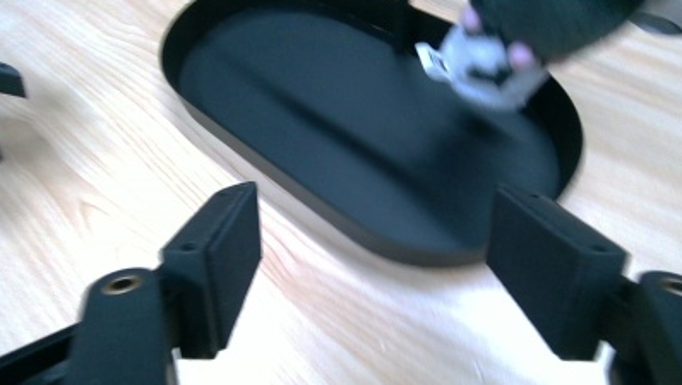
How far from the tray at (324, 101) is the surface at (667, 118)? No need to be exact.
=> About 22 cm, straight-line.
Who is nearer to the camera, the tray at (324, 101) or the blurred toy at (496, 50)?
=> The blurred toy is closest.
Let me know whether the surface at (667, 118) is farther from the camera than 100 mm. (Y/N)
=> Y
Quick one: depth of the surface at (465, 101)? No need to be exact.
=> It's roughly 25 cm from the lens.
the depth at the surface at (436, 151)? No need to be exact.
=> The depth is 23 cm.
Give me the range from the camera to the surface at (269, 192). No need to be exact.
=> Somewhere near 23 cm.
